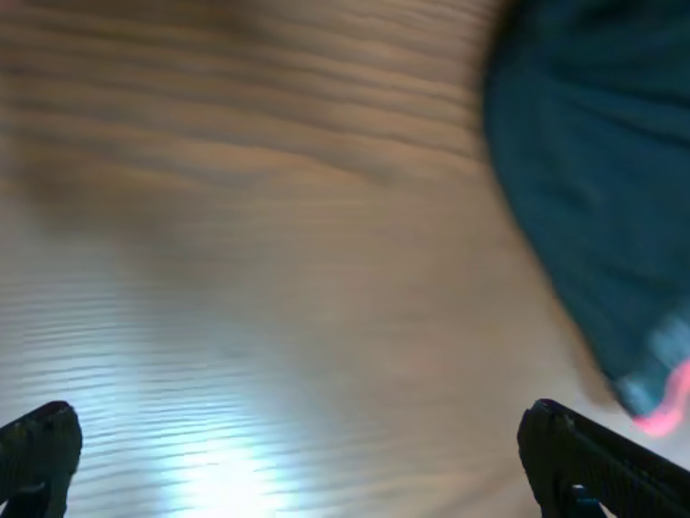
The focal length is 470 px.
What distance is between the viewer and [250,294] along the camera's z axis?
0.23 metres

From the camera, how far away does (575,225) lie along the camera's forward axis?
307mm

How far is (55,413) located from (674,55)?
38.5 centimetres

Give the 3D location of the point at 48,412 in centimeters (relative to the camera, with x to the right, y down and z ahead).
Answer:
(-5.5, 2.8, 8.1)

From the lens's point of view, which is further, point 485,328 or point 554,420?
point 485,328

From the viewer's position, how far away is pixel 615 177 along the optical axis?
1.033 feet

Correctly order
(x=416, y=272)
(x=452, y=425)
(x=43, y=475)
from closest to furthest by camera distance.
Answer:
(x=43, y=475)
(x=416, y=272)
(x=452, y=425)

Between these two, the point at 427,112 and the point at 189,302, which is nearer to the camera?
the point at 189,302

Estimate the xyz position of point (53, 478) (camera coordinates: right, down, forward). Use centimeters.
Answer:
(-5.4, 4.1, 8.1)

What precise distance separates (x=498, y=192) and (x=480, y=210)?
1.6 centimetres

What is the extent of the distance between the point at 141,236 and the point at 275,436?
12.2 centimetres

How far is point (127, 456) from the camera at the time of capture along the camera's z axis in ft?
0.68

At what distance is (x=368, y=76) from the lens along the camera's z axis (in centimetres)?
23.9

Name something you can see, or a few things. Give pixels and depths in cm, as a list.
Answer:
- garment (630, 187): 32.0 cm

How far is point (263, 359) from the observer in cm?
23.2

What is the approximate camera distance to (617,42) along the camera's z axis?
0.29 m

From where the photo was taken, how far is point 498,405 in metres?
0.30

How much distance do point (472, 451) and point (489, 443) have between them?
0.044ft
